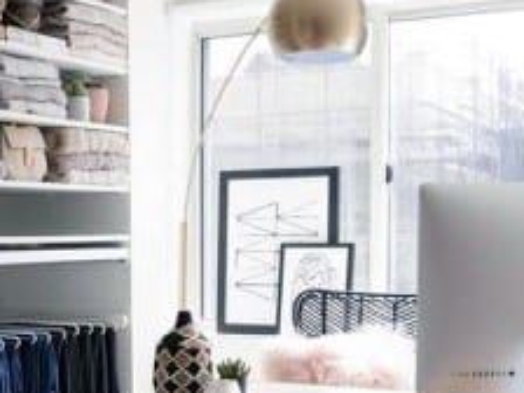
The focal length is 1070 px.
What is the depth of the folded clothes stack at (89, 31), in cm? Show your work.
Edge pixels: (41, 20), (128, 39)
Physical size ~ 28.5 cm
Size in the image = sqrt((128 - 41)**2 + (39 - 20)**2) = 89 px
Distance from the camera = focal length * physical size / size in the image = 1070 * 28.5 / 89 = 342.6 cm
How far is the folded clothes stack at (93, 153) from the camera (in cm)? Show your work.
Edge pixels: (47, 156), (129, 156)
Physical size ~ 26.0 cm
Size in the image = 129 - 47 = 82 px
Distance from the camera = focal length * physical size / size in the image = 1070 * 26.0 / 82 = 339.3 cm
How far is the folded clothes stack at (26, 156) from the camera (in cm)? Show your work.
Edge pixels: (23, 124), (23, 182)
Physical size ~ 17.3 cm
Size in the image = 182 - 124 = 58 px
Distance from the camera = focal length * physical size / size in the image = 1070 * 17.3 / 58 = 319.2 cm
